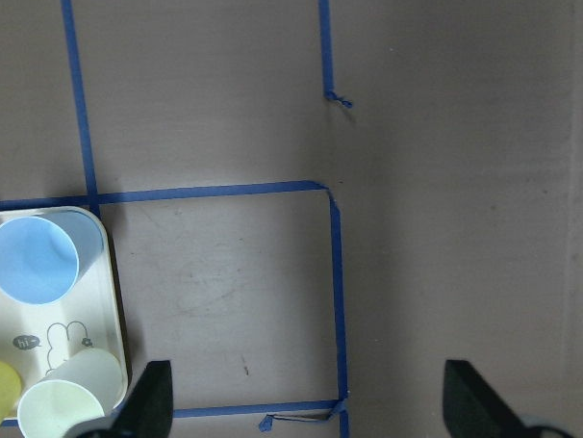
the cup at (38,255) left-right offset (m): left 0.244
